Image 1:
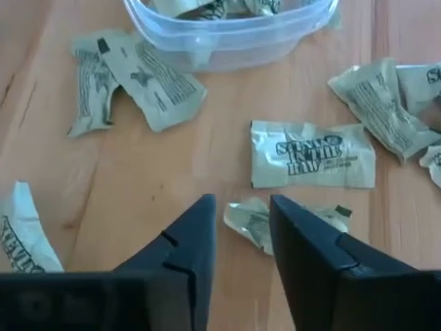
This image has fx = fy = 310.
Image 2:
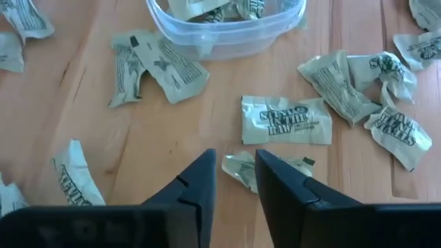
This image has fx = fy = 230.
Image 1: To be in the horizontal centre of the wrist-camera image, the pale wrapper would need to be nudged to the right.
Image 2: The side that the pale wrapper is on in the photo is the left.
